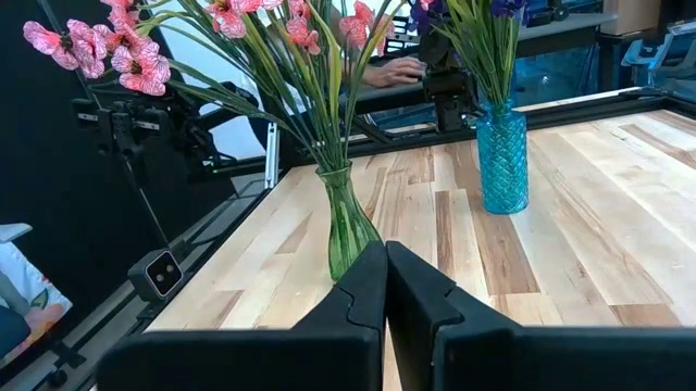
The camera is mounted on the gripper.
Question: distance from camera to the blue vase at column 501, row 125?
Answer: Roughly 39.3 centimeters from the viewpoint.

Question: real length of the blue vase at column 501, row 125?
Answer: I'd say 13.2 centimeters.

